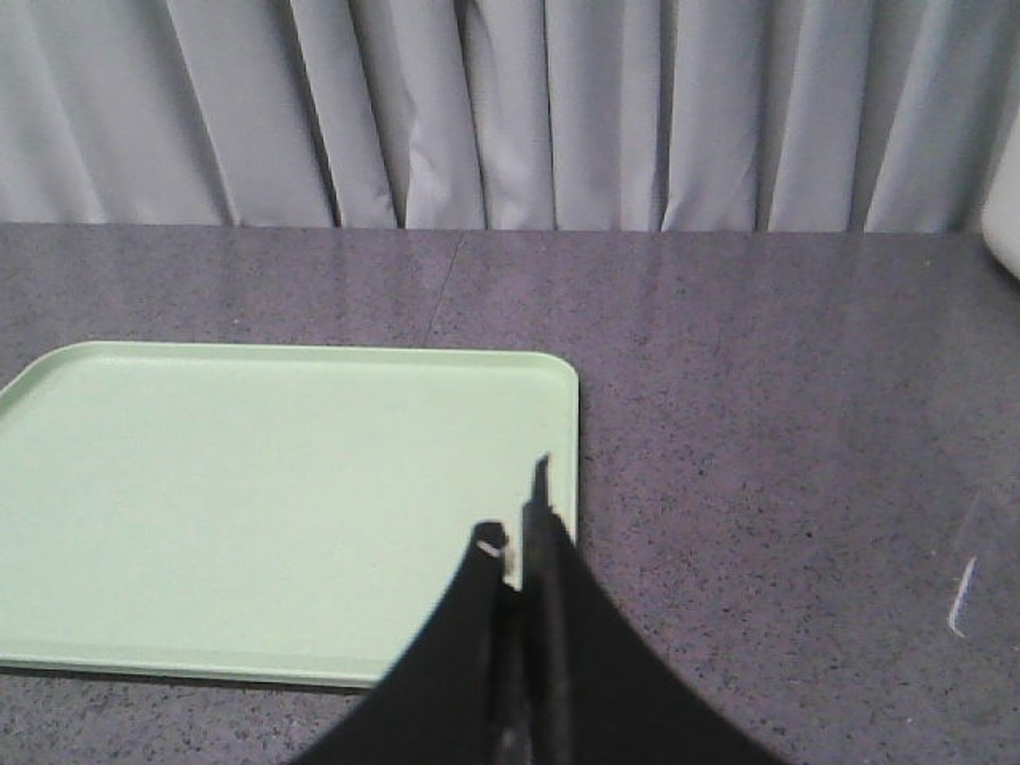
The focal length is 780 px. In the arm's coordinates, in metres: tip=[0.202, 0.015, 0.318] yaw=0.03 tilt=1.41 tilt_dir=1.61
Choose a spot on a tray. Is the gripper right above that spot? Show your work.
Tray: pixel (225, 510)
Going straight down, the gripper lands: below the image
Gap right in the image ~ -0.170 m
Gap up in the image ~ 0.246 m
Image right, in the arm's axes = (cos(yaw), sin(yaw)) = (cos(0.03), sin(0.03)) = (1.000, 0.030)
Image up, in the arm's axes = (-sin(yaw), cos(yaw)) = (-0.030, 1.000)
Move = gap right * image right + gap up * image up = -0.170 * (1.000, 0.030) + 0.246 * (-0.030, 1.000) = (-0.177, 0.241) m
Target = tip + move = (0.202, 0.015) + (-0.177, 0.241) = (0.025, 0.256) m
Distance to move = sqrt((-0.177)**2 + 0.241**2) = 0.299 m
Lined up (within 0.02 m)? 0.299 >= 0.02, so no
